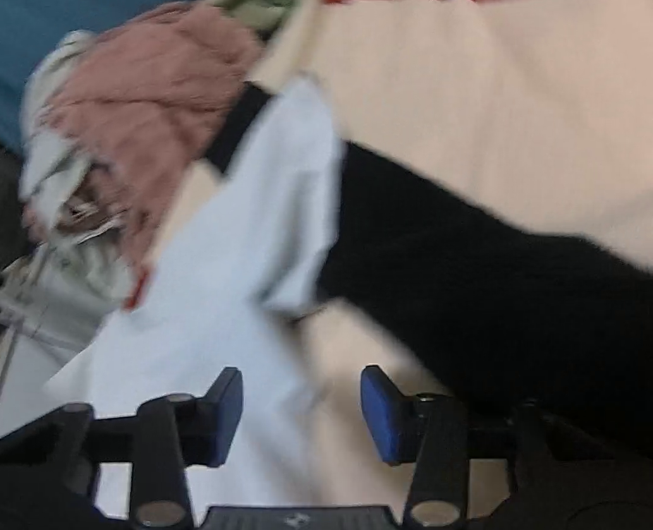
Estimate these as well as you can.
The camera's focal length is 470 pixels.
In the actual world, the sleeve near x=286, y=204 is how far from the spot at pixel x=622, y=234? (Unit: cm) roughly 19.4 cm
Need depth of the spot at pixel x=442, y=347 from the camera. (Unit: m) About 0.149 m.
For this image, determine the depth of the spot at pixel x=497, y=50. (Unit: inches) That's 7.2 in.
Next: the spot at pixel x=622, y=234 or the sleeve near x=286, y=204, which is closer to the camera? The spot at pixel x=622, y=234 is closer.
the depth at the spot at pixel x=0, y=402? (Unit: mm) Depth: 1432 mm.
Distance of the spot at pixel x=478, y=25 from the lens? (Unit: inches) Roughly 7.8 in from the viewpoint.
